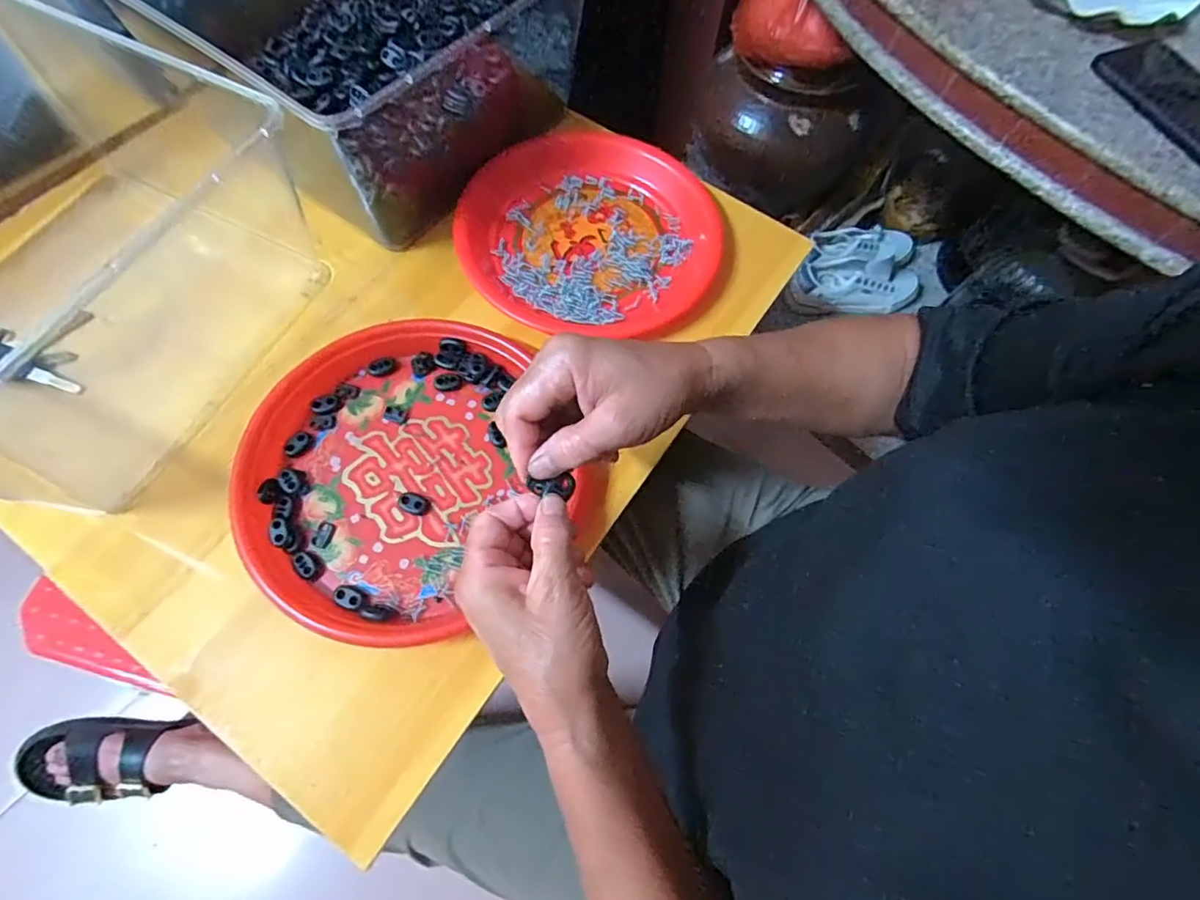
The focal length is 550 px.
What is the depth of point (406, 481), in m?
0.39
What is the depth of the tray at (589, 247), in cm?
50.1
